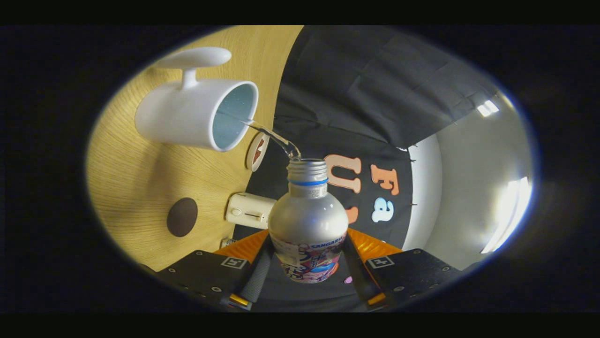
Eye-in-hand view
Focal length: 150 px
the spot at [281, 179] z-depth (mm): 921
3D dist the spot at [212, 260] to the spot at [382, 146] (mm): 1341
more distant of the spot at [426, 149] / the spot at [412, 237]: spot at [426, 149]
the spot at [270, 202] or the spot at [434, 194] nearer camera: spot at [270, 202]
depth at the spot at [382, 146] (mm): 1155
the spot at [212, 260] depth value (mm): 67
